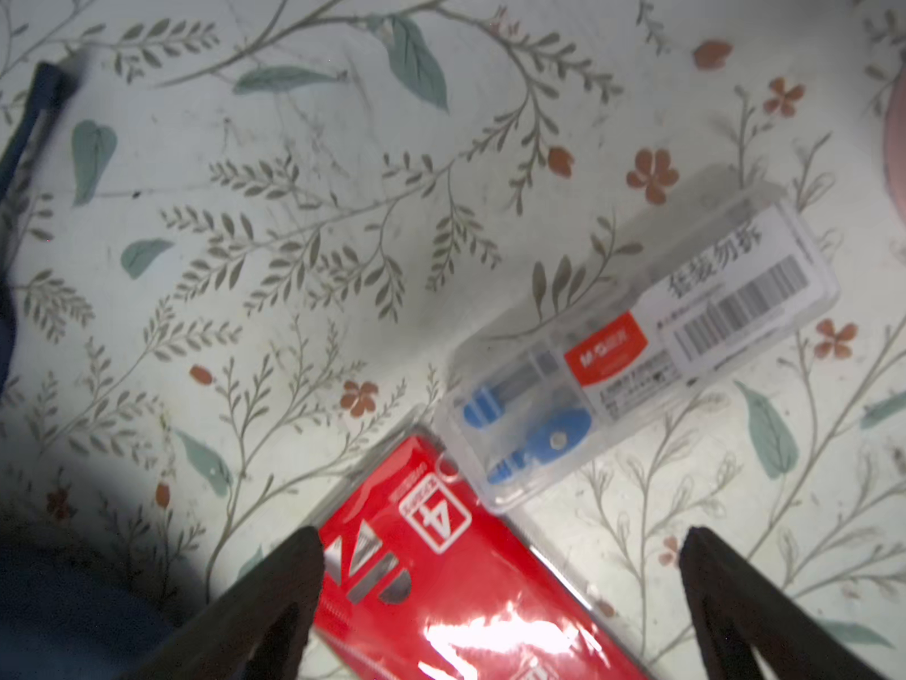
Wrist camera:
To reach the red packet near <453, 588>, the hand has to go left.
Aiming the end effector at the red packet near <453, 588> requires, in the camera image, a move down.
